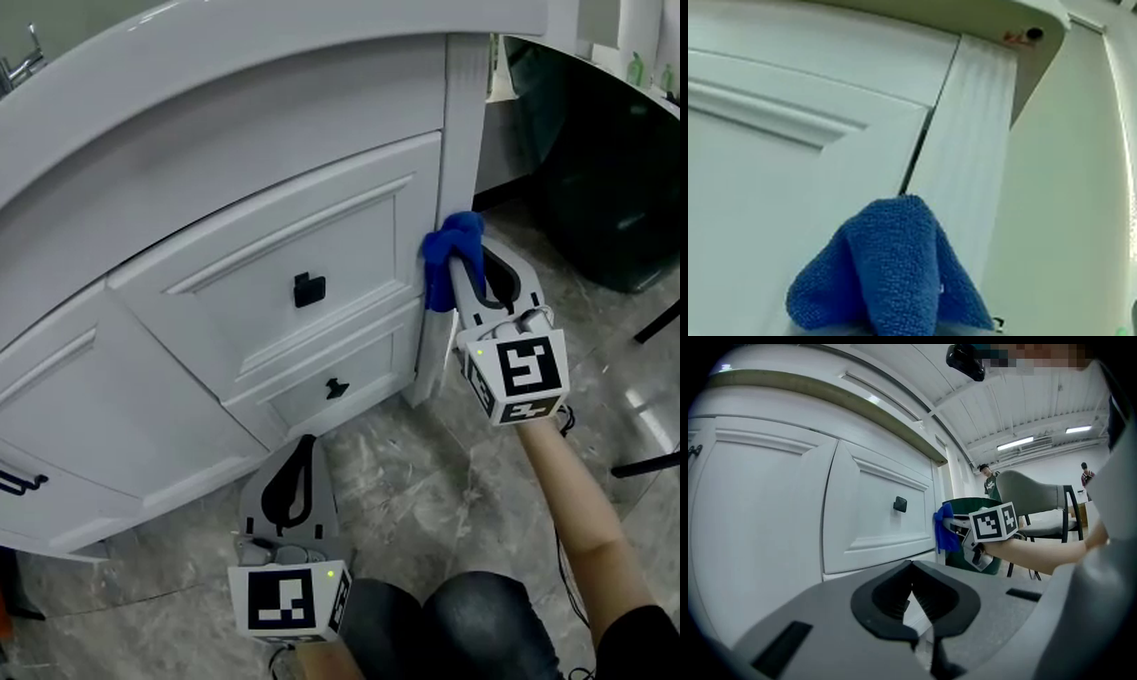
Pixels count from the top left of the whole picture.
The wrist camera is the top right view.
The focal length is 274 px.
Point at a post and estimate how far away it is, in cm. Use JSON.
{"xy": [971, 145], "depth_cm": 16.2}
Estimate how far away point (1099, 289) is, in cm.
79.3
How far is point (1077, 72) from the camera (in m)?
1.30
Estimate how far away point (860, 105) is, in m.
0.17
